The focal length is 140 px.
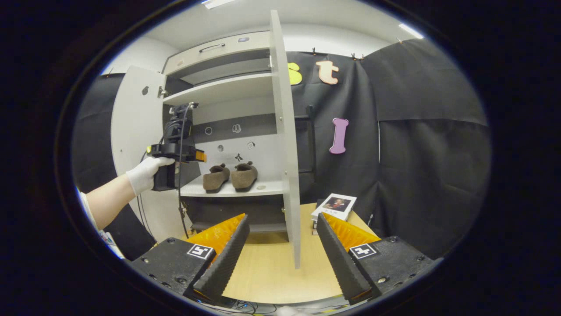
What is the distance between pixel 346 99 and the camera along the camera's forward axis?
86.0cm

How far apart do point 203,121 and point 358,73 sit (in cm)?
120.6

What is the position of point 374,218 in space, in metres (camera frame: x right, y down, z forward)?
(0.903, 0.631, 1.031)

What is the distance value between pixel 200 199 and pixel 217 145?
351mm

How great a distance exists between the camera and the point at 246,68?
1.783 ft

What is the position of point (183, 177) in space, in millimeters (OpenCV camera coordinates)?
(-465, 87, 544)

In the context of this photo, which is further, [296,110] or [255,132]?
[296,110]

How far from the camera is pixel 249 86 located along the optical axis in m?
0.472

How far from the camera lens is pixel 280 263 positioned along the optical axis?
42.0 centimetres

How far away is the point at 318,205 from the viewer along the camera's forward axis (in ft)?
2.632

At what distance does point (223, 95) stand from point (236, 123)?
194 mm

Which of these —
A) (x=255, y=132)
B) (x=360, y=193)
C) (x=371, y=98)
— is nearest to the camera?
(x=255, y=132)

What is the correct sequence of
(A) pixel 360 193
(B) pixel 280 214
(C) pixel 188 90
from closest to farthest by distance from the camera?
(C) pixel 188 90, (B) pixel 280 214, (A) pixel 360 193

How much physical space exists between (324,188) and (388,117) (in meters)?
0.780

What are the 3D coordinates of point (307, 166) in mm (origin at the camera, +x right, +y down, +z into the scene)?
(184, 40, 966)

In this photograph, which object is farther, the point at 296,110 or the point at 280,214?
the point at 296,110

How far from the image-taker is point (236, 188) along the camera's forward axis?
0.469 meters

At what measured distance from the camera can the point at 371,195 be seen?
1015 mm

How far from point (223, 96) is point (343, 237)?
0.698 m

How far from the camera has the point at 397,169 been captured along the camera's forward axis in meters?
0.731

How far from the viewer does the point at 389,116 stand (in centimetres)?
71.1

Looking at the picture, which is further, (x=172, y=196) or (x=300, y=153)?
(x=300, y=153)

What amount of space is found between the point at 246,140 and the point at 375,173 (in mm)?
1019
